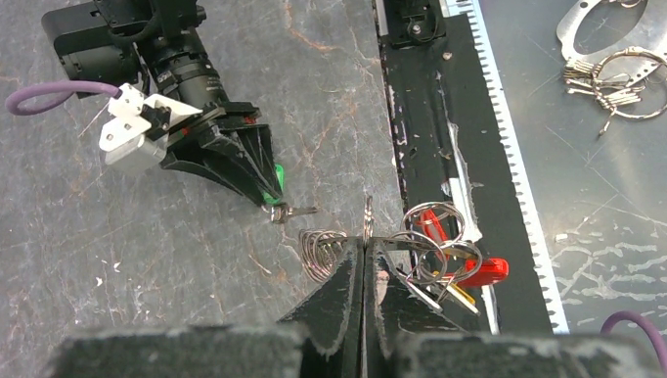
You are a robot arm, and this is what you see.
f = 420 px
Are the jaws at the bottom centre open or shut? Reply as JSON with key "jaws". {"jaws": "shut"}
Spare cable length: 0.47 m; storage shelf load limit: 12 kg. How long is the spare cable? The spare cable is 0.47 m long.
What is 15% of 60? It is 9.
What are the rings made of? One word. Metal
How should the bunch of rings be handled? Grip it firmly by one ring and lift slowly so nothing tangles or snags.
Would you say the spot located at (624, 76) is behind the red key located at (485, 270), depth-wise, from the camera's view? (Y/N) Y
